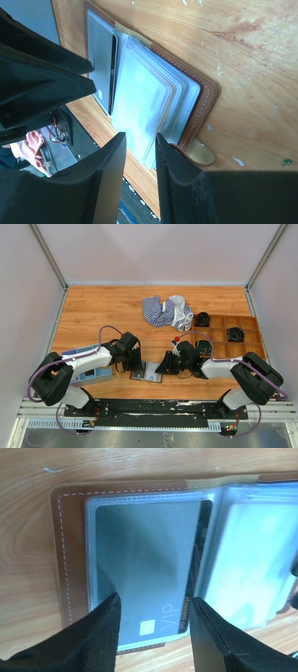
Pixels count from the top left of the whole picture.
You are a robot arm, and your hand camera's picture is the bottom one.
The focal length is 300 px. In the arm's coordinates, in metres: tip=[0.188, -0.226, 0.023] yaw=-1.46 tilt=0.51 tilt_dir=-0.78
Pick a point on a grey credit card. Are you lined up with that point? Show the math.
Grey credit card: at (149, 561)
Going straight down, the gripper lands at: (145, 588)
Offset right in the picture ≈ 0.002 m
Offset up in the picture ≈ 0.016 m
Picture right, in the arm's axes = (cos(yaw), sin(yaw)) = (cos(-1.46), sin(-1.46)) = (0.111, -0.994)
Picture up, in the arm's axes = (-sin(yaw), cos(yaw)) = (0.994, 0.111)
Move = offset right × picture right + offset up × picture up = 0.002 × (0.111, -0.994) + 0.016 × (0.994, 0.111) = (0.016, 0.000) m
Goal = tip + move = (0.188, -0.226) + (0.016, 0.000) = (0.204, -0.226) m
Distance to move = √(0.016² + 0.000²) = 0.016 m
Lined up (within 0.02 m)? 0.016 < 0.02, so yes
